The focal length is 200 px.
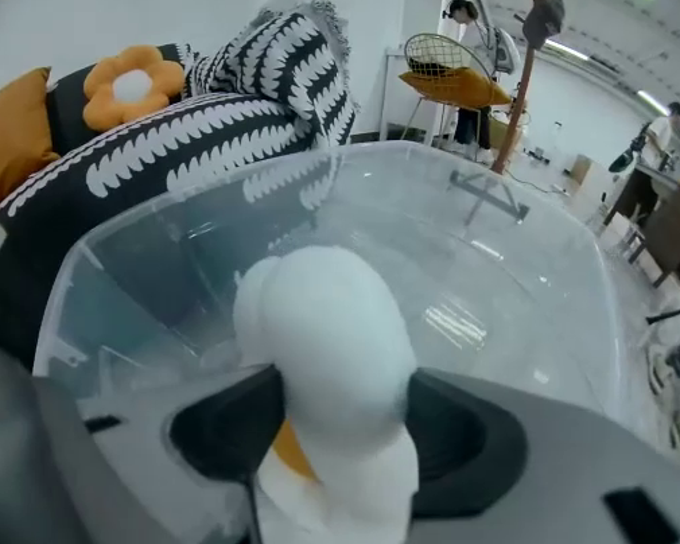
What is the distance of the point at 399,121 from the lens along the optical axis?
1.393m

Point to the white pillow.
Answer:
(326, 345)

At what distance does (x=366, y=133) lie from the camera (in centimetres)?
149.1

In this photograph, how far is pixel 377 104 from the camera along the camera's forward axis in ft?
4.464

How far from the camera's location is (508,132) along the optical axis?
55.6cm

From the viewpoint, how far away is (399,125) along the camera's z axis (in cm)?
155.0

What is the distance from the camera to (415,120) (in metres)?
1.316

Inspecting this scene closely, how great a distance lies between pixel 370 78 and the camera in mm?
1154

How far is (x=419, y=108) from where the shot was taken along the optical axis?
1.236 m
